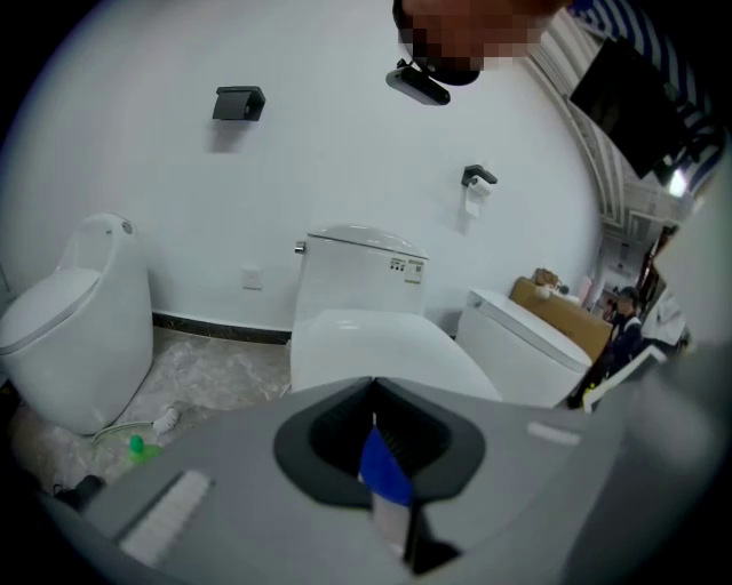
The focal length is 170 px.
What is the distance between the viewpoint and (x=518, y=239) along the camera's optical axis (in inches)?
39.81

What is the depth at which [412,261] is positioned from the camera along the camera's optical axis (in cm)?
51.2

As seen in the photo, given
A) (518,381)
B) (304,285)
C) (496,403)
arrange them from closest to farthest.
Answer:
(496,403) → (304,285) → (518,381)

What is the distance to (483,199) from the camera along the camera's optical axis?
30.61 inches

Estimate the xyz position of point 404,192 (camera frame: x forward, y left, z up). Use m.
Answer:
(0.703, -0.161, 0.447)

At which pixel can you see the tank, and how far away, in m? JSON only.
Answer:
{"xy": [361, 270], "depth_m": 0.477}

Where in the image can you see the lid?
(378, 343)

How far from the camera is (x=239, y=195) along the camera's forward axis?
0.534 metres

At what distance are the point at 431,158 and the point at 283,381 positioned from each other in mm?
1217

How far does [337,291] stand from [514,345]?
30.44 inches

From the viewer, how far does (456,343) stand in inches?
35.48

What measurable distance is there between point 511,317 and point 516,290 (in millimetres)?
827

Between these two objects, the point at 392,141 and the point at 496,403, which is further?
the point at 392,141

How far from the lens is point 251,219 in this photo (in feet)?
1.917

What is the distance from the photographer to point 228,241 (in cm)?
58.7

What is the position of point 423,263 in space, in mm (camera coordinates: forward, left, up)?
(519, -172, 88)

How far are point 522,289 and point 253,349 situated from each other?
1.899 metres

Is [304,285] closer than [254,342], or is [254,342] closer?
[304,285]

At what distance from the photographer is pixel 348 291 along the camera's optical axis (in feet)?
1.555
